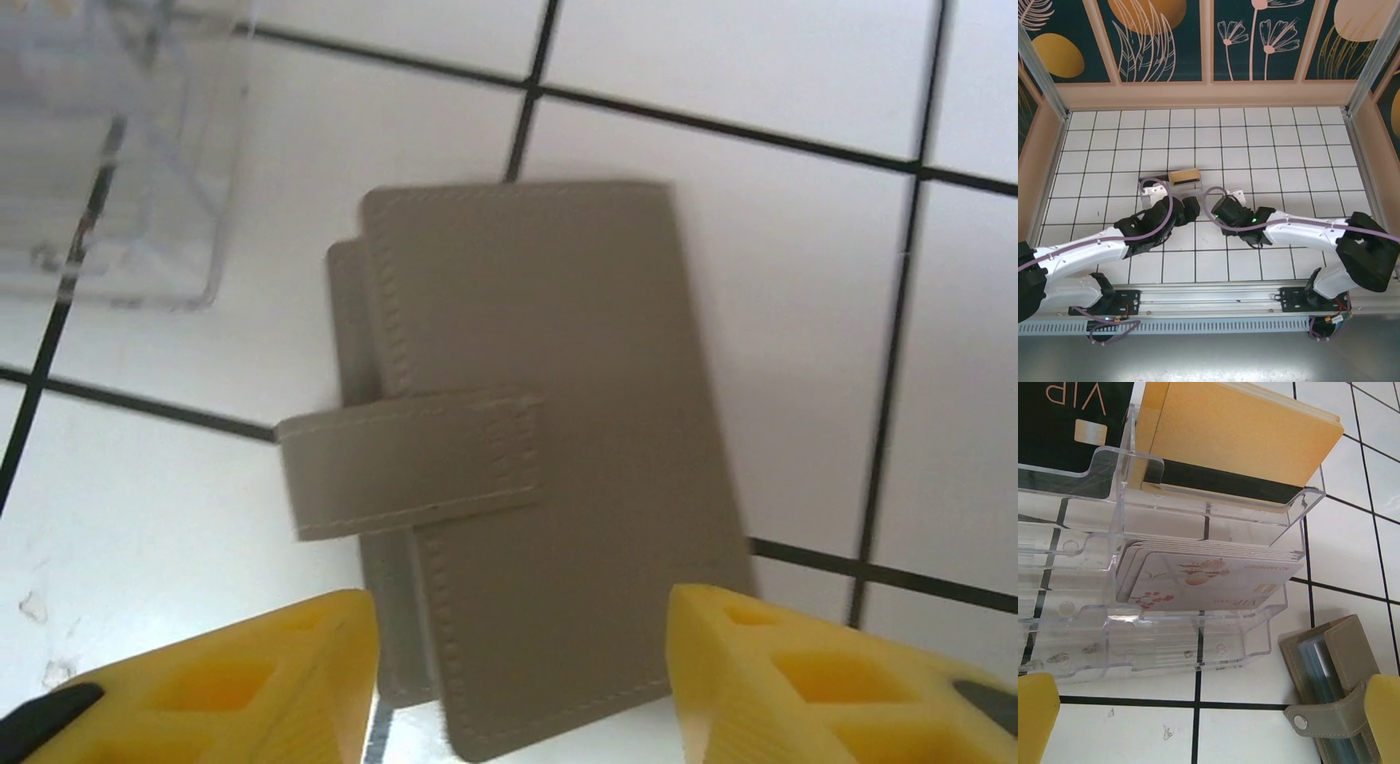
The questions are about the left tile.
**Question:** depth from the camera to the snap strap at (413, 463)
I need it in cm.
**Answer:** 10.9 cm

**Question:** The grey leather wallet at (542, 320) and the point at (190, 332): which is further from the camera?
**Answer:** the point at (190, 332)

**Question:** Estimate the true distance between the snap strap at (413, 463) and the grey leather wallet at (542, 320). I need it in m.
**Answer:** 0.040 m

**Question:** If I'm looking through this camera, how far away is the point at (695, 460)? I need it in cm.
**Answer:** 13.1 cm

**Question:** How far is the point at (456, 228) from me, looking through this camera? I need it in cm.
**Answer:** 12.4 cm

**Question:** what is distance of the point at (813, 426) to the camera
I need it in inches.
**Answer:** 5.8 in

